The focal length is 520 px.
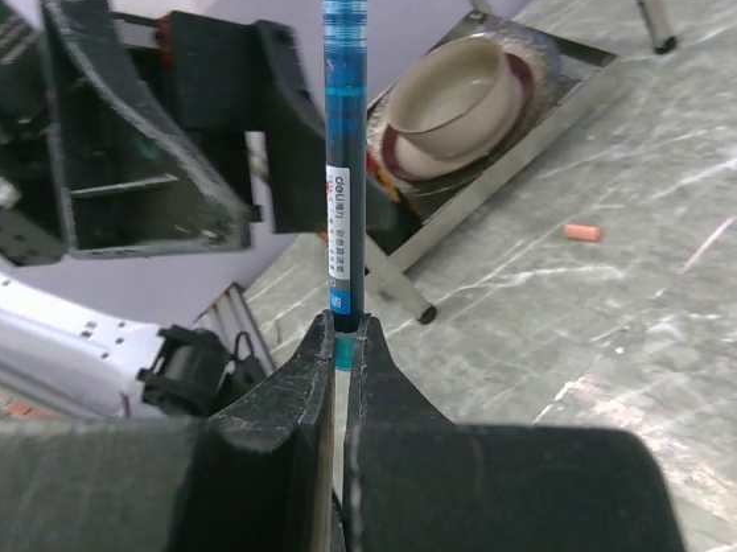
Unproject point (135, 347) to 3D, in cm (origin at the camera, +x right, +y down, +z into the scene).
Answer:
(-22.5, 6.9, 50.0)

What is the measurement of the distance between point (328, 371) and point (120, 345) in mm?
460

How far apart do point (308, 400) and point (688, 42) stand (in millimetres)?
628

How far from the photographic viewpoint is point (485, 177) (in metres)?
0.550

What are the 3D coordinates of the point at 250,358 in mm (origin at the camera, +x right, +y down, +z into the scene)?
(-151, 106, 667)

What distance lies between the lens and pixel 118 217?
0.642 ft

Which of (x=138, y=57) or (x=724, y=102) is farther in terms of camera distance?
(x=724, y=102)

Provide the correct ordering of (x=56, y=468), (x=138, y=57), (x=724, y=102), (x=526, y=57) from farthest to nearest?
(x=526, y=57) > (x=724, y=102) > (x=138, y=57) > (x=56, y=468)

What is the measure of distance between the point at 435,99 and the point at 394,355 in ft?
1.048

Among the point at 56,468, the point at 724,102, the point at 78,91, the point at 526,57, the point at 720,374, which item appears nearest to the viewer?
the point at 56,468

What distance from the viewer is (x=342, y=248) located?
13.2 centimetres

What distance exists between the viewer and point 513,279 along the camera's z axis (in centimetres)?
49.6

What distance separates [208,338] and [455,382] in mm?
255

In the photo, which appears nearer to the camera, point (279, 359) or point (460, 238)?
point (460, 238)

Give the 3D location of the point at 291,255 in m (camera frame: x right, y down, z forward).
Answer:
(-0.118, -0.031, 0.794)

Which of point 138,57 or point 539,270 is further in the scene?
point 539,270

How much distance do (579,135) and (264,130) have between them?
0.426 m

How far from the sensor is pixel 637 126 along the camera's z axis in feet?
1.682

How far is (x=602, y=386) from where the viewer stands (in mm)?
383

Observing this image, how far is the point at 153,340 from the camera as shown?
0.510 m

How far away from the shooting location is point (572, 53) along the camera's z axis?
581 mm

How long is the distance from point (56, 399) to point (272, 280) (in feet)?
1.215

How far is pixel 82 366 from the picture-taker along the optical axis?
49.1cm
